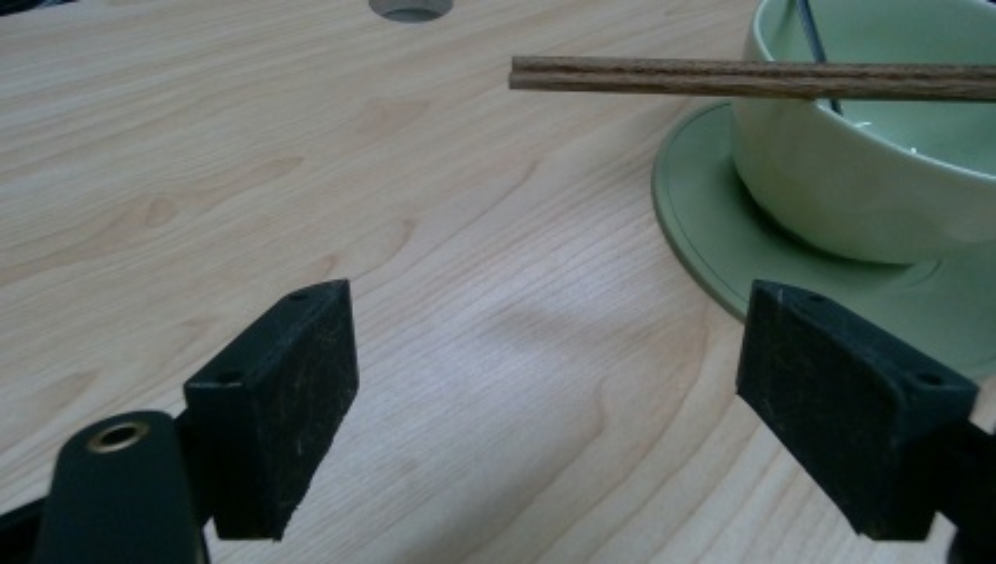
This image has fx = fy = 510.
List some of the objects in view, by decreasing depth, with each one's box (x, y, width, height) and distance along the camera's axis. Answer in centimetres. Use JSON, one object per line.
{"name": "green saucer", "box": [653, 103, 343, 275], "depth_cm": 20.9}
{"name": "brown wooden chopstick", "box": [510, 56, 486, 45], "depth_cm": 15.6}
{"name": "green bowl", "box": [731, 0, 265, 263], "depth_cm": 14.8}

